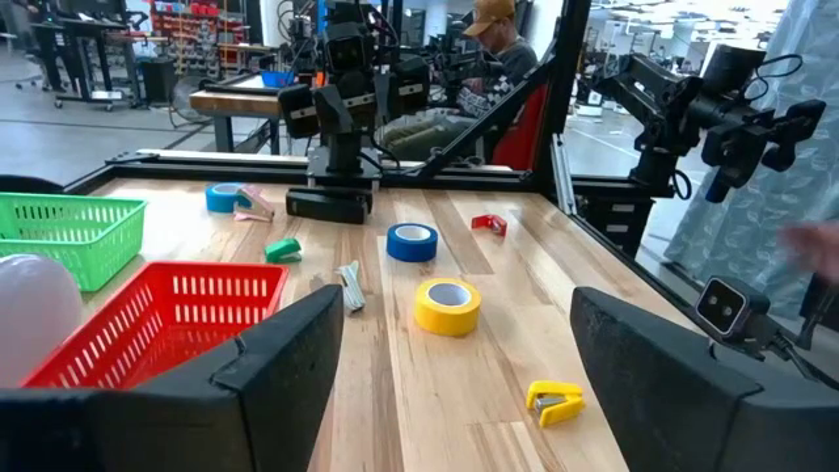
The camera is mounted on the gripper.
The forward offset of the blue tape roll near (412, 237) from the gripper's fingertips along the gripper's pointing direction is 40cm.
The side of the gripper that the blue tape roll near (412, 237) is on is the left.
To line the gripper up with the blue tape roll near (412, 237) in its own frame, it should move 2cm to the left and 12cm down.
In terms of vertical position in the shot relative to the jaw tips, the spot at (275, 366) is further down.
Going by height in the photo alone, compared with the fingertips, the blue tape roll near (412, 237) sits higher.
